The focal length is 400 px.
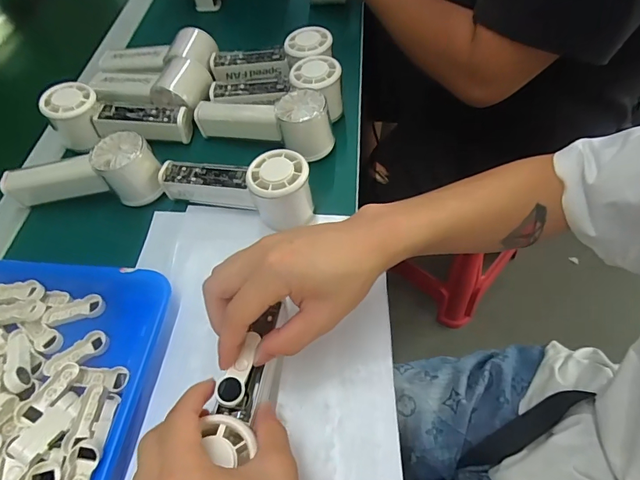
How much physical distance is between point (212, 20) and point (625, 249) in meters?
0.65

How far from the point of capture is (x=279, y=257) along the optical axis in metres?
0.25

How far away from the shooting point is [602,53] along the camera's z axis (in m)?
0.42

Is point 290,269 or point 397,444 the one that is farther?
point 397,444

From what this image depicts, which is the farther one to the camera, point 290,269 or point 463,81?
point 463,81

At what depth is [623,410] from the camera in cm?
33.1

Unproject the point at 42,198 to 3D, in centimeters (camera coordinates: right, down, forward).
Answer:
(-29.2, -4.3, 42.6)

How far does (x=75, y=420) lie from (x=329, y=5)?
2.045 feet

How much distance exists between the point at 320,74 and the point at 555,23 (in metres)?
0.25

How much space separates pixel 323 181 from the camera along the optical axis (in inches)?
17.73

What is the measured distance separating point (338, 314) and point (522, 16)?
38.6 centimetres

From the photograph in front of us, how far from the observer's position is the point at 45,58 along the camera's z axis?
1357 millimetres

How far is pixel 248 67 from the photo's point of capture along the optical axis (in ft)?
1.66

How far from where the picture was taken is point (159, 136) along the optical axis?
46.4cm

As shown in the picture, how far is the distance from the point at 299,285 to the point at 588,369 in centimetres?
35.3

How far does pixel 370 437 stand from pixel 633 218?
0.832 ft

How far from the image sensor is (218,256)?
0.39 m

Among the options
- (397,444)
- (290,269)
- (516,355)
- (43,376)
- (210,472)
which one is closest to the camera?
(210,472)

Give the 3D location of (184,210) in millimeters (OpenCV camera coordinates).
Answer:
(-142, -31, 424)

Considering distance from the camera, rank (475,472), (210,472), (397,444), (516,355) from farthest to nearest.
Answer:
1. (516,355)
2. (475,472)
3. (397,444)
4. (210,472)

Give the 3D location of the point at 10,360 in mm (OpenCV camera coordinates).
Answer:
(-242, 94, 315)

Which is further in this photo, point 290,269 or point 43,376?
point 43,376

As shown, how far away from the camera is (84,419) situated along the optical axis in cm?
29.5
